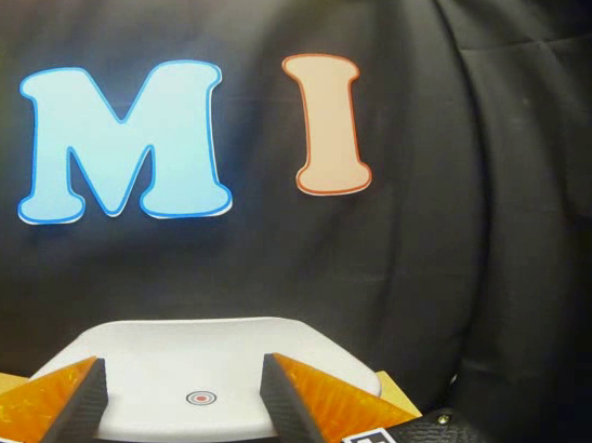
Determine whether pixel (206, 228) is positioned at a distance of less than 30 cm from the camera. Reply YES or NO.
NO
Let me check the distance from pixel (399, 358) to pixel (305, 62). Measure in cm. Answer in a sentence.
My estimate is 71.1 cm.
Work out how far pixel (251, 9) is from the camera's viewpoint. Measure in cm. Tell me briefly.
Somewhere near 55.9 cm.
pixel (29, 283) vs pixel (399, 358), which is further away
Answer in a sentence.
The more distant is pixel (399, 358).
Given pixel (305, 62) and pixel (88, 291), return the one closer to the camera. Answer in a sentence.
The closer one is pixel (88, 291).
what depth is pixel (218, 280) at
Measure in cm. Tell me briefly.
About 55.9 cm.
